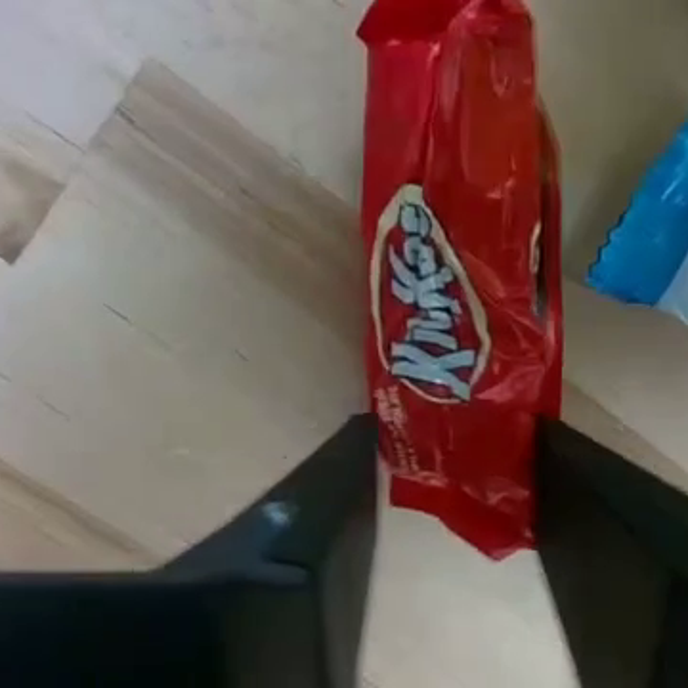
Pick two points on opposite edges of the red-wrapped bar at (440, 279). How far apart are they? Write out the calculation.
Actual size ≈ 2.8 cm
Edge pixels: (367, 282), (560, 276)
Size in the image = √((560 − 367)² + (282 − 276)²) = 193 px
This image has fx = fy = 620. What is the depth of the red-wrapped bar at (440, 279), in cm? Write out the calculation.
Distance from the camera = focal length × actual size / size in the image = 620 × 2.8 / 193 = 9.0 cm
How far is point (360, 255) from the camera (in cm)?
10.8
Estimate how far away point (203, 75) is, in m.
0.102
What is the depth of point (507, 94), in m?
0.081
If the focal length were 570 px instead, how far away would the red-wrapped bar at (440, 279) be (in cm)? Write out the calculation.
Distance from the camera = focal length × actual size / size in the image = 570 × 2.8 / 193 = 8.3 cm
